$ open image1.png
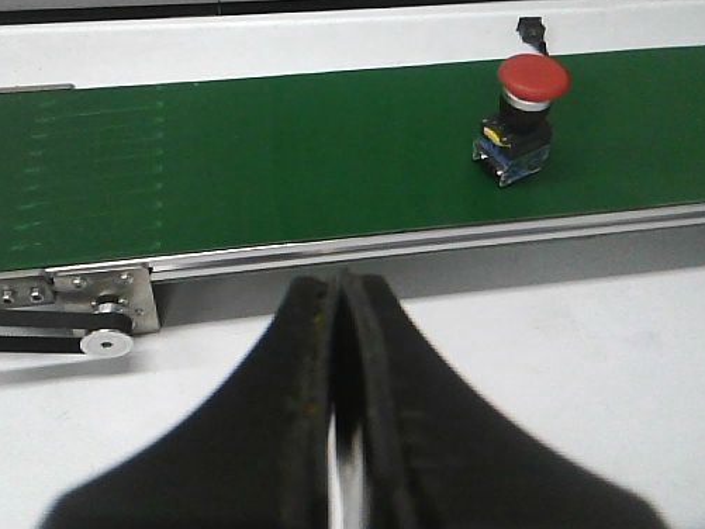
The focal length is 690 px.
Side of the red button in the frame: right.
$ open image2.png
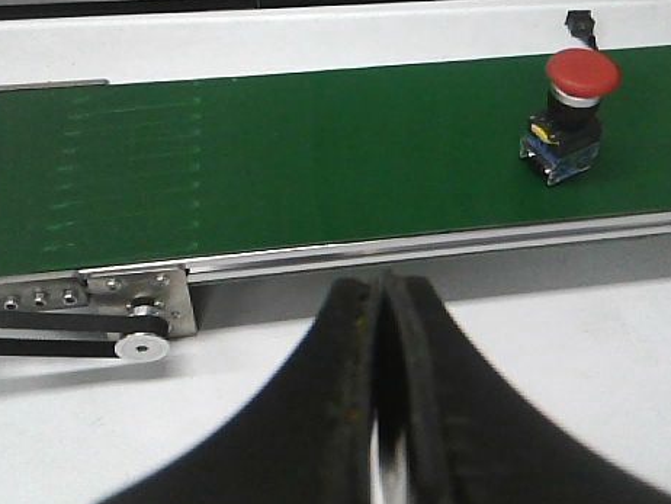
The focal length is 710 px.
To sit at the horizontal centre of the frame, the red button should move left.
